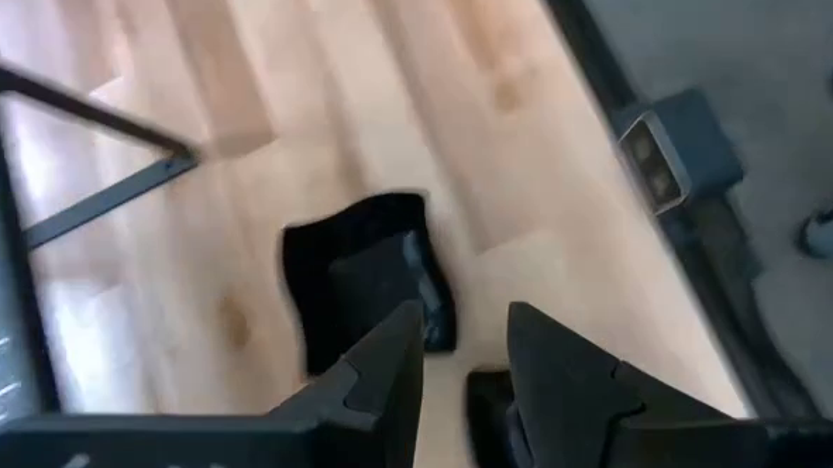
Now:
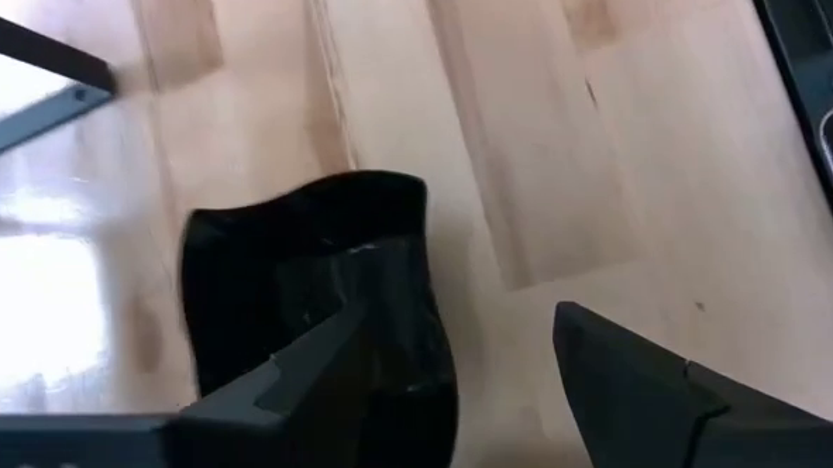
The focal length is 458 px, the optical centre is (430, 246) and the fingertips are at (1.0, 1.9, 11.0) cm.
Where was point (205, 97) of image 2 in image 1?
[266, 159]
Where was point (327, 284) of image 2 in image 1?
[367, 267]
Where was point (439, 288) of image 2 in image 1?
[439, 260]
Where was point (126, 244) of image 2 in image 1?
[214, 262]
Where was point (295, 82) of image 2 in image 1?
[329, 145]
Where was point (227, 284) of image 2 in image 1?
[307, 273]
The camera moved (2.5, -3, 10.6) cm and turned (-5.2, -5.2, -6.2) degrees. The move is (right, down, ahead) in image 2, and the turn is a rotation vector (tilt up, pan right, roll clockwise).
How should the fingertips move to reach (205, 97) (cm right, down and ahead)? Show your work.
In image 1: (266, 159)
Lens distortion: small
With the camera's turn undone = (266, 159) rotated by (5.2, 5.2, 6.2) degrees = (321, 103)
Shift in x = 321 - 205 = 116 px
Pixels from centre = 321 - 430 = -109 px
Depth = (focal length × move right - pixels from centre × move ahead) / shift = (458 × 2.5 - (-109) × 10.6) / 116 = (1145 - (-1155.4)) / 116 = 2300.4 / 116 = 19.8 cm
Right of the camera = (x - centre x) × depth / focal length = (205 - 430) × 19.8 / 458 = -9.7 cm
Down from the camera = (y - centre y) × depth / focal length = (97 - 246) × 19.8 / 458 = -6.4 cm
From the fingertips = (right, down, depth) - fingertips = (-9.7, -6.4, 19.8) - (1.0, 1.9, 11.0) = (-10.7, -8.3, 8.8) cm
Would closing now pinch that exact spot? no
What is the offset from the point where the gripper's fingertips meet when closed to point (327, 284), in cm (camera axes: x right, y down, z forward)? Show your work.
In image 1: (367, 267)
Lens distortion: small
With the camera's turn undone = (367, 267) rotated by (5.2, 5.2, 6.2) degrees = (409, 221)
Shift in x = 409 - 327 = 82 px
Pixels from centre = 409 - 430 = -21 px
Depth = (focal length × move right - pixels from centre × move ahead) / shift = (458 × 2.5 - (-21) × 10.6) / 82 = (1145 - (-222.6)) / 82 = 1367.6 / 82 = 16.7 cm
Right of the camera = (x - centre x) × depth / focal length = (327 - 430) × 16.7 / 458 = -3.8 cm
Down from the camera = (y - centre y) × depth / focal length = (284 - 246) × 16.7 / 458 = 1.4 cm
From the fingertips = (right, down, depth) - fingertips = (-3.8, 1.4, 16.7) - (1.0, 1.9, 11.0) = (-4.8, -0.5, 5.7) cm
Would closing now pinch that exact spot? no
